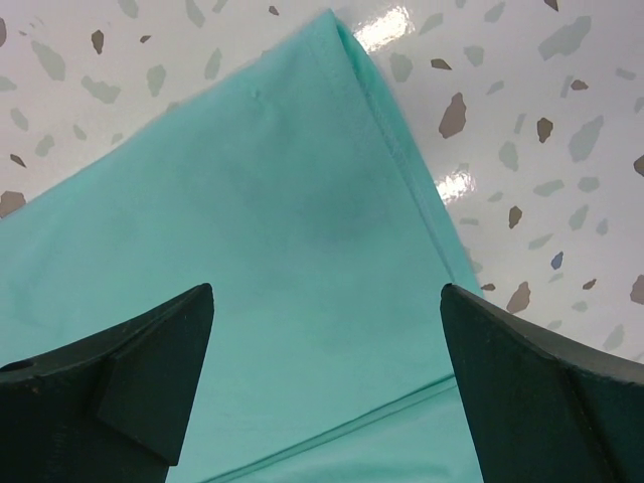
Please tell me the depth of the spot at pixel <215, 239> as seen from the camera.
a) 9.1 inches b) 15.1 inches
a
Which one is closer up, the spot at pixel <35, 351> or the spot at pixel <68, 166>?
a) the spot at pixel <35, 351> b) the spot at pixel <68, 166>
b
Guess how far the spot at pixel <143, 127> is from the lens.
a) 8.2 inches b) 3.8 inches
a
